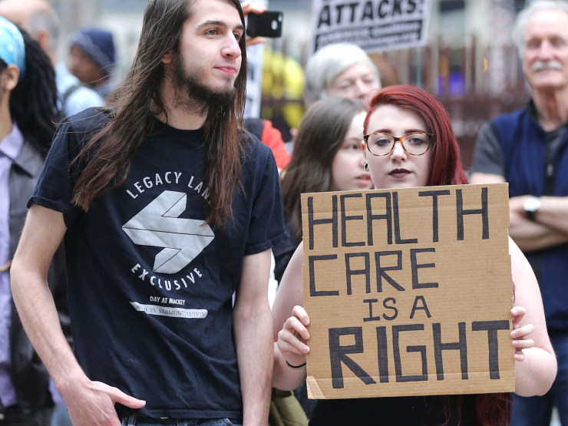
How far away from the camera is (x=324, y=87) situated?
8974mm

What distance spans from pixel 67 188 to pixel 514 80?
1494 centimetres

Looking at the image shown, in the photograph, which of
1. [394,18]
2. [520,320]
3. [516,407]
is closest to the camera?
[520,320]

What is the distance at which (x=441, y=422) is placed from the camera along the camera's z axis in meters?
4.71

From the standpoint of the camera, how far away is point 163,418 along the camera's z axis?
485 centimetres

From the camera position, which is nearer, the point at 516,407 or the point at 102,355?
the point at 102,355

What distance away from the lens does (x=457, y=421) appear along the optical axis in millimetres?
4711

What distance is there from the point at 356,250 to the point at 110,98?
3.54 feet

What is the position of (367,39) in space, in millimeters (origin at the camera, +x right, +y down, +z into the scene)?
(487, -1013, 10311)

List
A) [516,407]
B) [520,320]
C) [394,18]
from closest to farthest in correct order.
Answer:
[520,320] → [516,407] → [394,18]

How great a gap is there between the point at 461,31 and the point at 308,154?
39.9 m

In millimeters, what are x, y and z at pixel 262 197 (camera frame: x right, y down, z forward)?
(-64, -46, 5319)

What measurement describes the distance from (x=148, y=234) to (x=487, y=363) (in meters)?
1.07

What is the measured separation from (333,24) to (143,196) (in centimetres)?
567

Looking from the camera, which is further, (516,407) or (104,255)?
(516,407)

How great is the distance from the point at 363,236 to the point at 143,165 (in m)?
0.73

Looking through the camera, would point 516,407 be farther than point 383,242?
Yes

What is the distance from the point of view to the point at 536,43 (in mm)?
8284

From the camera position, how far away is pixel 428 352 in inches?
176

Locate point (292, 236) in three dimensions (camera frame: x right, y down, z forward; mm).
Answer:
(34, 89, 6824)

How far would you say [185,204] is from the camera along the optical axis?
4.99 metres

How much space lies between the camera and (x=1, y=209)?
7.42 metres

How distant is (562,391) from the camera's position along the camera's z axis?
7.44 meters
